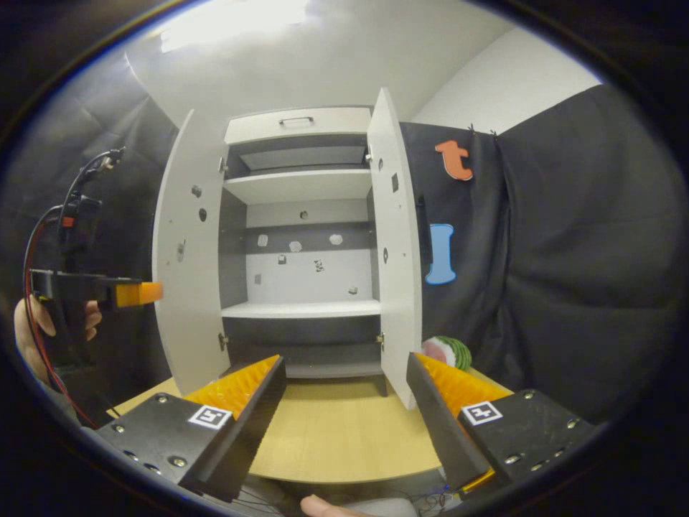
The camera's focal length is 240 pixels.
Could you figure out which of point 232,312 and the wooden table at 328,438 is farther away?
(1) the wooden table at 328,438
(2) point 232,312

2

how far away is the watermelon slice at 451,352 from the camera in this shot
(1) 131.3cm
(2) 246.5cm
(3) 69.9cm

3

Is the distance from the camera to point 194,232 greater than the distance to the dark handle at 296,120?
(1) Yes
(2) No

2

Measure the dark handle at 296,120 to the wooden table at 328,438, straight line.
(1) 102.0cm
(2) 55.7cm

1

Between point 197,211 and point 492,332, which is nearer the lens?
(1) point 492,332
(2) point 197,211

2

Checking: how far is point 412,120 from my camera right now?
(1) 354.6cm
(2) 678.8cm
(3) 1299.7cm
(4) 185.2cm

4

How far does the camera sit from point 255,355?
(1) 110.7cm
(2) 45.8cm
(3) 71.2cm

3

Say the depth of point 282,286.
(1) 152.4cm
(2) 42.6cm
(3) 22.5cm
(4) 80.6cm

4

